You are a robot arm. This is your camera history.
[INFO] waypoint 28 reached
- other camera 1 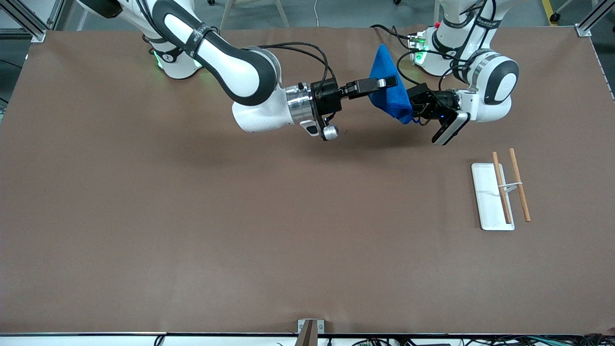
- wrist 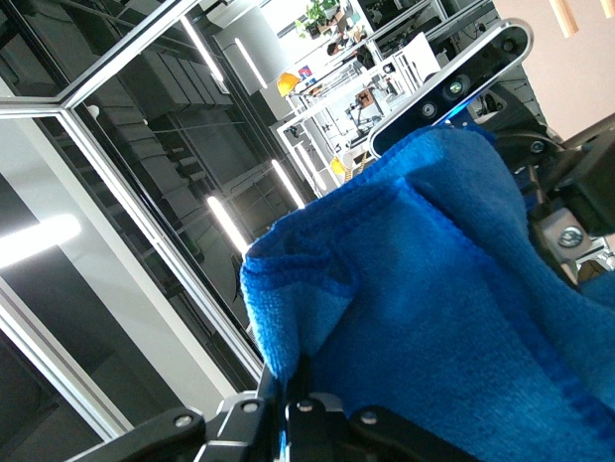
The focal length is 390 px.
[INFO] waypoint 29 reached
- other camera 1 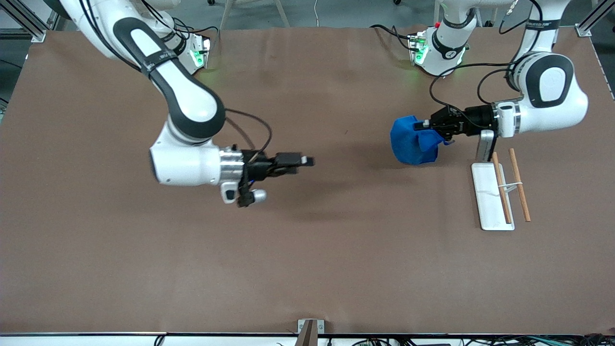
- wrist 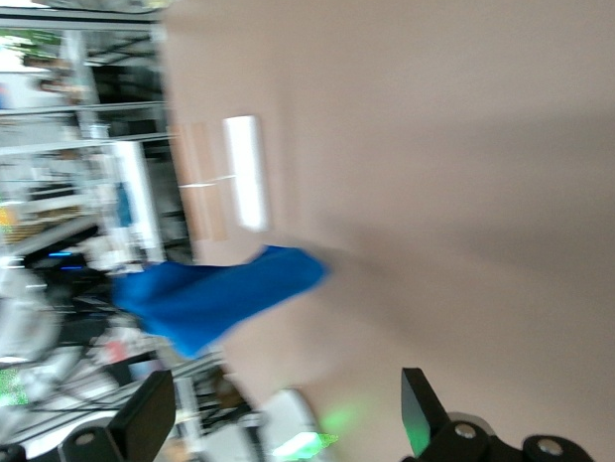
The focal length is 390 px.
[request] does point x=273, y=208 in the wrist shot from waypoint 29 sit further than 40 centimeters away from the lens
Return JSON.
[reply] {"result": true}
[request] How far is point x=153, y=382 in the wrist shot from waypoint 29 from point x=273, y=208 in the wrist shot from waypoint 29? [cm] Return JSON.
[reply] {"result_cm": 58.7}
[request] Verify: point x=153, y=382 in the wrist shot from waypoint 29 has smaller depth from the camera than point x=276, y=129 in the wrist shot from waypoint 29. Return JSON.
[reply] {"result": true}
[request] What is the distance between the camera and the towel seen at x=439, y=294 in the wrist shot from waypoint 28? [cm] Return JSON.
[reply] {"result_cm": 14.3}
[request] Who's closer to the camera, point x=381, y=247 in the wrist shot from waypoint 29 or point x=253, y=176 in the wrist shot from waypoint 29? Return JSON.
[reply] {"result": "point x=381, y=247 in the wrist shot from waypoint 29"}
